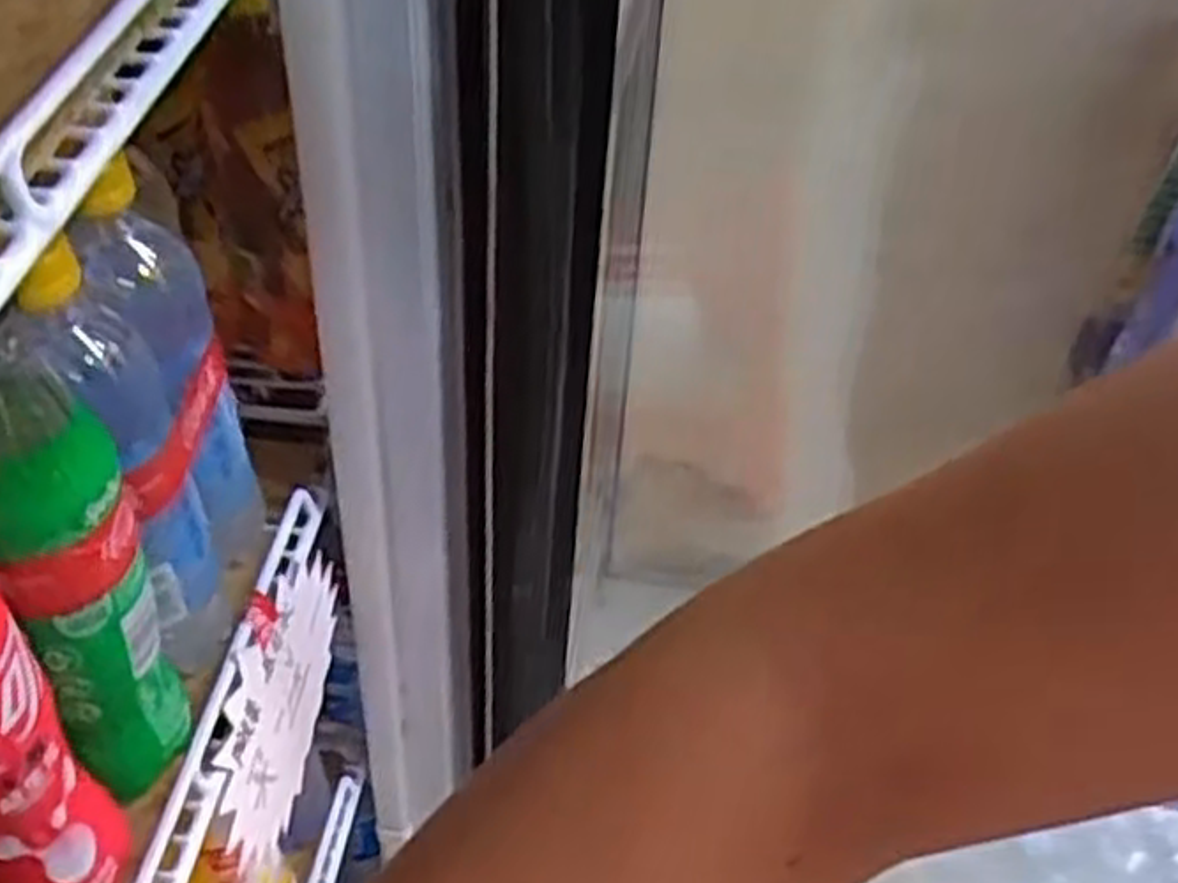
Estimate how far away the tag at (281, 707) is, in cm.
60.2
